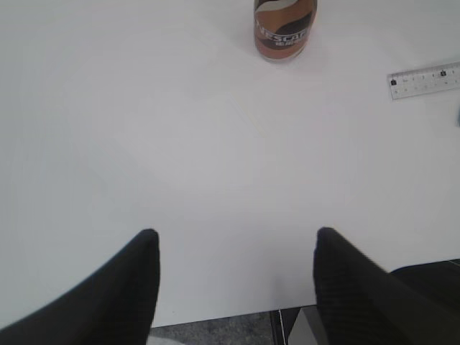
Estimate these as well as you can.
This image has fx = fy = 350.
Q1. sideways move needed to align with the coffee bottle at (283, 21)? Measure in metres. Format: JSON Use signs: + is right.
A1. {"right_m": 0.042}

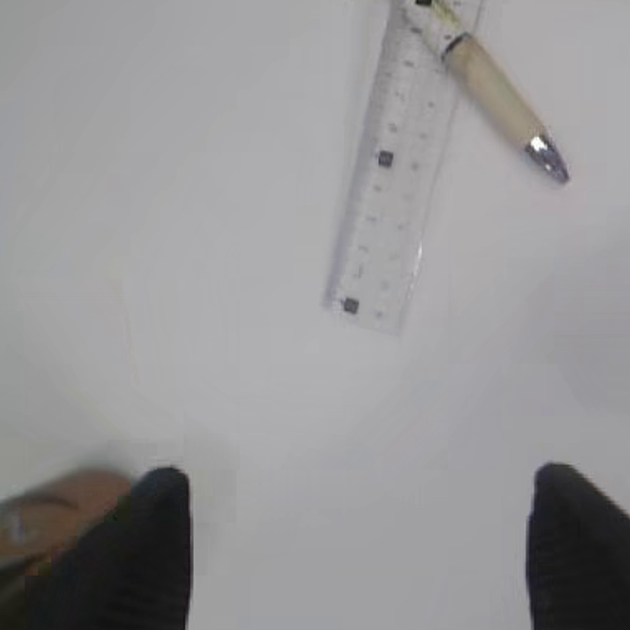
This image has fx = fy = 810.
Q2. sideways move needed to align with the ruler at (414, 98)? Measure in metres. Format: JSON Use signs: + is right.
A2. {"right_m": 0.020}

